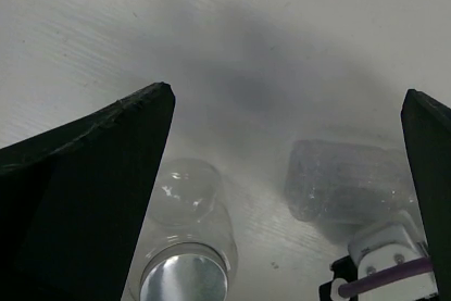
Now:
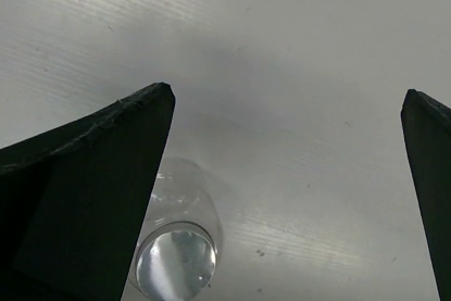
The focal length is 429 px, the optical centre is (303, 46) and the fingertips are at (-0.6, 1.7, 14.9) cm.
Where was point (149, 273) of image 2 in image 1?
[158, 298]
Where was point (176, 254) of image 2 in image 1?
[187, 280]
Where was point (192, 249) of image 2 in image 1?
[204, 276]
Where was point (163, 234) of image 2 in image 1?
[174, 256]
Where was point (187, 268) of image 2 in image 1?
[197, 295]
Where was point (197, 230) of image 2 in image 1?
[209, 254]
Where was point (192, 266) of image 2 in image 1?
[203, 293]
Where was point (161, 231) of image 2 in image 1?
[172, 252]
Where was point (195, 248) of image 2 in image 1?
[206, 275]
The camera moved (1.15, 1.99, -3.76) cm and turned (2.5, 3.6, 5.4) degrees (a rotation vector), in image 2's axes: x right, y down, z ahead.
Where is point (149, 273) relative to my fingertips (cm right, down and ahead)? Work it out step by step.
Match in image 1: (158, 298)
Lens distortion: small
Corrected for the turn = (158, 298) rotated by (-2.5, -3.6, -5.4) degrees = (149, 345)
Disparity in y = 345 - 273 = 72 px
Pixels from centre = 345 - 46 = 299 px
Depth = (focal length * move down - pixels from centre * move ahead) / disparity = (429 * 1.99 - 299 * (-3.76)) / 72 = (853.71 - (-1124.24)) / 72 = 1977.95 / 72 = 27.5 cm
Right of the camera ≈ -10.0 cm
Down from the camera ≈ 14.8 cm
From the fingertips = (right, down, depth) - fingertips = (-10.0, 14.8, 27.5) - (-0.6, 1.7, 14.9) = (-9.4, 13.1, 12.6) cm
Between the fingers? no
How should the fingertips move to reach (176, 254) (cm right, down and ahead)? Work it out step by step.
Match in image 1: (187, 280)
Lens distortion: small
Corrected for the turn = (187, 280) rotated by (-2.5, -3.6, -5.4) degrees = (179, 321)
Disparity in y = 321 - 254 = 67 px
Pixels from centre = 321 - 46 = 275 px
Depth = (focal length * move down - pixels from centre * move ahead) / disparity = (429 * 1.99 - 275 * (-3.76)) / 67 = (853.71 - (-1034)) / 67 = 1887.71 / 67 = 28.2 cm
Right of the camera ≈ -8.4 cm
Down from the camera ≈ 13.8 cm
From the fingertips = (right, down, depth) - fingertips = (-8.4, 13.8, 28.2) - (-0.6, 1.7, 14.9) = (-7.8, 12.1, 13.3) cm
Between the fingers? no
